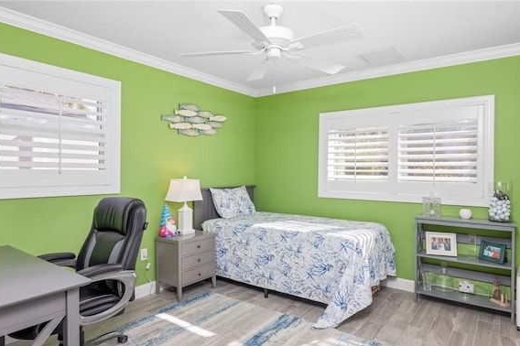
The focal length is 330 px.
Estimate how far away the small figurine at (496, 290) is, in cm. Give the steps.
Edges: (497, 281), (496, 300)
Physical span ≈ 17.8 cm
Span in the image = √((497 − 496)² + (300 − 281)²) = 19 px
Depth = focal length × physical span ÷ span in the image = 330 × 17.8 ÷ 19 = 309.2 cm
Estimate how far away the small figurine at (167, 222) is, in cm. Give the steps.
Edges: (167, 203), (161, 237)
Physical span ≈ 37.1 cm
Span in the image = √((167 − 161)² + (237 − 203)²) = 35 px
Depth = focal length × physical span ÷ span in the image = 330 × 37.1 ÷ 35 = 349.8 cm
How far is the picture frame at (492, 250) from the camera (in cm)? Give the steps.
Edges: (479, 250), (506, 255)
Physical span ≈ 26.7 cm
Span in the image = √((506 − 479)² + (255 − 250)²) = 27 px
Depth = focal length × physical span ÷ span in the image = 330 × 26.7 ÷ 27 = 326.3 cm
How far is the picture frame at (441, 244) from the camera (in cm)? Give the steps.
Edges: (425, 244), (457, 244)
Physical span ≈ 33.7 cm
Span in the image = 457 − 425 = 32 px
Depth = focal length × physical span ÷ span in the image = 330 × 33.7 ÷ 32 = 347.5 cm
